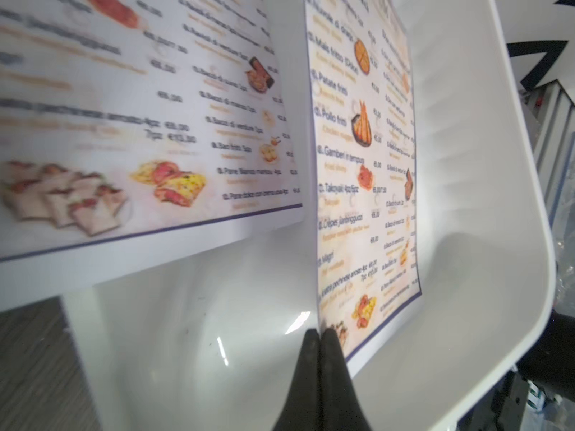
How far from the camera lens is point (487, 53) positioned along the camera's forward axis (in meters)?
0.149

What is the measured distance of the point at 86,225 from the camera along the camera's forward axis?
0.284 ft

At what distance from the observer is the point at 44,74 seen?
0.086 meters

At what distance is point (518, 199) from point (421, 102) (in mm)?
104

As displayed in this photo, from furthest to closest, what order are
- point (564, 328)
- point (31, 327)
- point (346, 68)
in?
point (564, 328)
point (31, 327)
point (346, 68)

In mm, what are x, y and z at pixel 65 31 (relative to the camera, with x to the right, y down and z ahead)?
(-75, -59, 91)

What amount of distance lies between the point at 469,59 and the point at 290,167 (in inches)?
6.04

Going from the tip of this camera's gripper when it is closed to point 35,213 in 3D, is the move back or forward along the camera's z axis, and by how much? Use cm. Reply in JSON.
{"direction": "back", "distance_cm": 1.7}

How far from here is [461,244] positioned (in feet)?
0.623

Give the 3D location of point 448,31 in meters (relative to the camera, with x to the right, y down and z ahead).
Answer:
(0.124, -0.133, 0.167)

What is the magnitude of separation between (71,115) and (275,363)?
0.154 metres

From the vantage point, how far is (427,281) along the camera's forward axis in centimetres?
19.4

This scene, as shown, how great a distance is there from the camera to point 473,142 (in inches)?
6.69

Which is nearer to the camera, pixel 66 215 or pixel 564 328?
pixel 66 215

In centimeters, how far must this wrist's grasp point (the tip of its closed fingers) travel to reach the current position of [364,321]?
3.6

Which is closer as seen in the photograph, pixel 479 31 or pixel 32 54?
pixel 32 54

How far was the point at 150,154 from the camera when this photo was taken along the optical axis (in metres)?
0.103

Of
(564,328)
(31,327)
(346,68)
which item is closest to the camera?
(346,68)

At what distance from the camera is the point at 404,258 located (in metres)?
0.156

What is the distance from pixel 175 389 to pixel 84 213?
0.111m

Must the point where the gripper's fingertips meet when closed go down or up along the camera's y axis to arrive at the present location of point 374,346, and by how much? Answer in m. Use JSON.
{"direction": "down", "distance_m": 0.018}

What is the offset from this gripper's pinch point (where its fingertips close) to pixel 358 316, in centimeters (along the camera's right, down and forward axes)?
(2.3, -0.2, 1.9)

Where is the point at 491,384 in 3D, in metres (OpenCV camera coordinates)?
(0.112, 0.087, 0.122)

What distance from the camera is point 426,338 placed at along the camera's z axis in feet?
0.521

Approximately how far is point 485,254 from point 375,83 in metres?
0.153

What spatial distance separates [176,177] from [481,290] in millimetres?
212

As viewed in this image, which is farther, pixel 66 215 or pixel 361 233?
pixel 361 233
